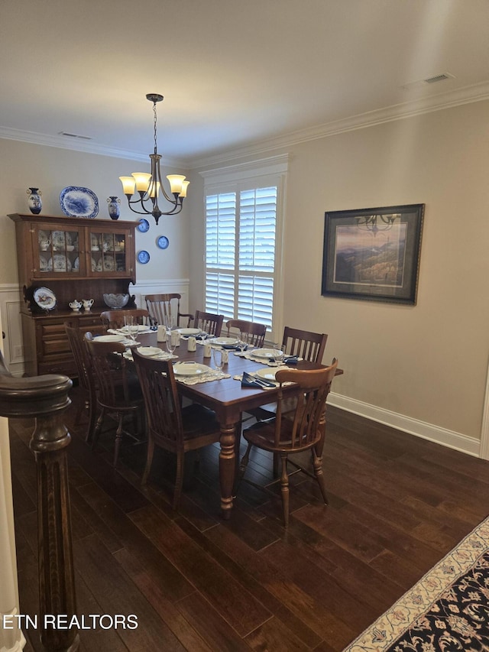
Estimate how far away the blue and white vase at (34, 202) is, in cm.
464.8
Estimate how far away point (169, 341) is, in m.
3.580
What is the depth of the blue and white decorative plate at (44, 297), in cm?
487.9
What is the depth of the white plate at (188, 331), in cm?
415.2
